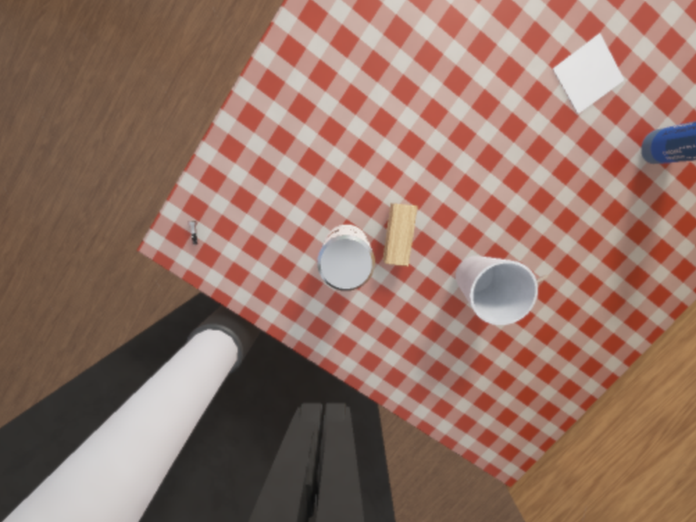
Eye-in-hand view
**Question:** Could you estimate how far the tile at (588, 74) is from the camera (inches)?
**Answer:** About 16.6 inches

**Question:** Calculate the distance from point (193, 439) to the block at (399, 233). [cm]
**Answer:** About 58.6 centimeters

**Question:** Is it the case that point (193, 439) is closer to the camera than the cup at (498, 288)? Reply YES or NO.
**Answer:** NO

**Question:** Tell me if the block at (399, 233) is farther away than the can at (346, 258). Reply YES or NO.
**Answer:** YES

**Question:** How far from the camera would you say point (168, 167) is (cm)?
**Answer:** About 107.7 centimeters

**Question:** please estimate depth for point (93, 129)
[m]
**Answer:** About 1.051 meters

